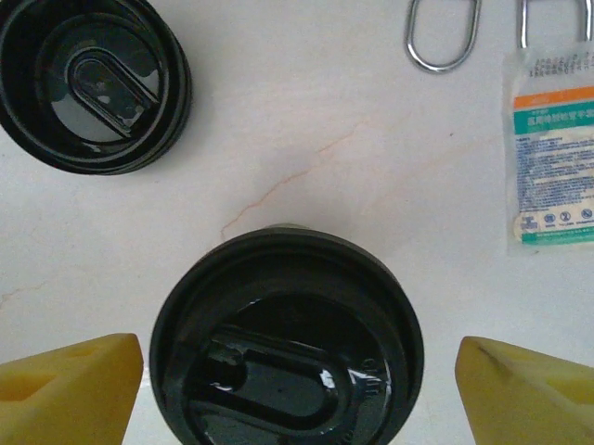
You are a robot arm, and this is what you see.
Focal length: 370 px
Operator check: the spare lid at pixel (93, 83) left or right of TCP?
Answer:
Left
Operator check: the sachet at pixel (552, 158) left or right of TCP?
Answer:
Right
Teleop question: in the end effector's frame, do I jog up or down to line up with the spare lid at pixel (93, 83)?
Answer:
Up
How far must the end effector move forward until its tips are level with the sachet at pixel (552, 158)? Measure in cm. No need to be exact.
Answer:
~14cm
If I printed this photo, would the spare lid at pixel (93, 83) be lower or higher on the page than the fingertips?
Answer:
Higher
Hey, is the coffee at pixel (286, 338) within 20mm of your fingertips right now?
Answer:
Yes
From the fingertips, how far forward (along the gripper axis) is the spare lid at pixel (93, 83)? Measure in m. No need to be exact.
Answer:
~0.12m
